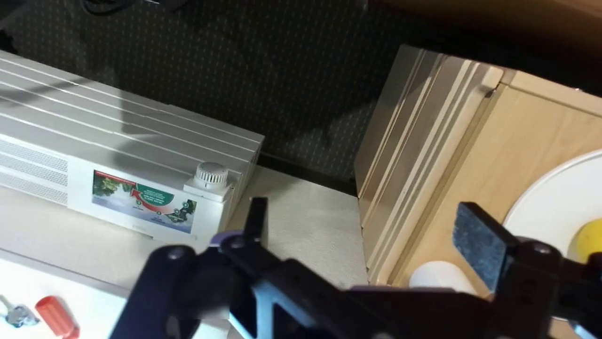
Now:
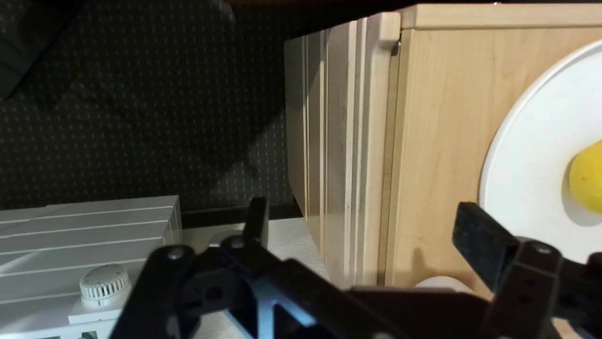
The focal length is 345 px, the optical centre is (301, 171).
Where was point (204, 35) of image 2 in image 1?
[336, 14]
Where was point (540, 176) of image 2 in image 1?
[558, 225]
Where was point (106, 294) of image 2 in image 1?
[212, 181]
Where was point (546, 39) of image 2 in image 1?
out of view
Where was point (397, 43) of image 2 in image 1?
[492, 90]
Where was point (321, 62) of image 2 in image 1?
[429, 78]
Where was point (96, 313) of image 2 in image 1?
[201, 191]
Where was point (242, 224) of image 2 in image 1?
[302, 180]
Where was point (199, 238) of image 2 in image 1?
[265, 176]
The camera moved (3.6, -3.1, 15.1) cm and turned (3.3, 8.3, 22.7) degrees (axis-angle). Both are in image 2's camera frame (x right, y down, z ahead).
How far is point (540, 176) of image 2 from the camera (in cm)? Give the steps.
Same point in image 1: (558, 225)
Lens distortion: small
Corrected for the turn = (558, 225) rotated by (-3.3, -8.3, -22.7) degrees = (493, 154)
Disparity in x = 493 − 540 = -47 px
Pixels from centre = 493 − 301 = 192 px
Depth = (focal length × move right − pixels from centre × move ahead) / disparity = (345 × 3.6 − 192 × 15.1) / (-47) = (1242 − 2899.2) / (-47) = -1657.2 / (-47) = 35.3 cm
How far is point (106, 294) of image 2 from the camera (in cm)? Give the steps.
Same point in image 1: (212, 181)
Lens distortion: small
Corrected for the turn = (212, 181) rotated by (-3.3, -8.3, -22.7) degrees = (172, 247)
Disparity in x = 172 − 106 = 66 px
Pixels from centre = 172 − 301 = -129 px
Depth = (focal length × move right − pixels from centre × move ahead) / disparity = (345 × 3.6 − (-129) × 15.1) / 66 = (1242 − (-1947.9)) / 66 = 3189.9 / 66 = 48.3 cm
